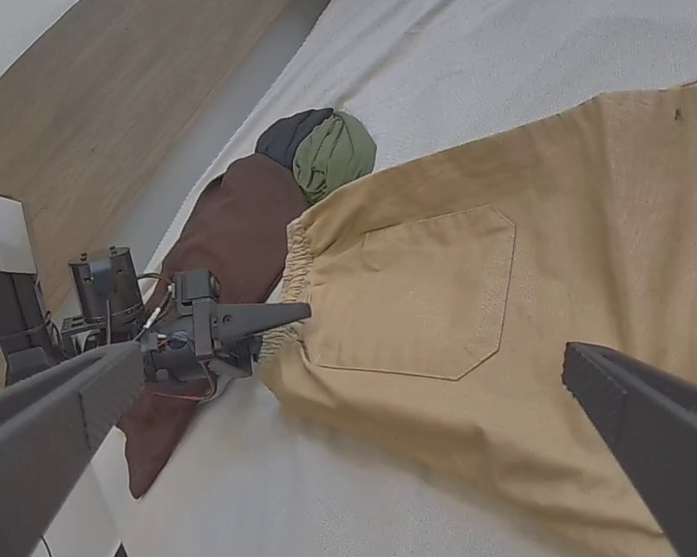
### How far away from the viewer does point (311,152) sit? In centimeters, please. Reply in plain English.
I'd estimate 53.3 centimetres.

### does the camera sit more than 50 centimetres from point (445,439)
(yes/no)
no

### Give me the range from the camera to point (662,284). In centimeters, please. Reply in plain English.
I'd estimate 19.8 centimetres.

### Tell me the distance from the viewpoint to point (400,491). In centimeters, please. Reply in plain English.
It's about 27.9 centimetres away.

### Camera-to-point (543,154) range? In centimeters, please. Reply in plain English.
27.3 centimetres.

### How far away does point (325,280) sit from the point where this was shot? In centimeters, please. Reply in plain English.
Somewhere near 39.1 centimetres.

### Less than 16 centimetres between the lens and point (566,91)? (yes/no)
no

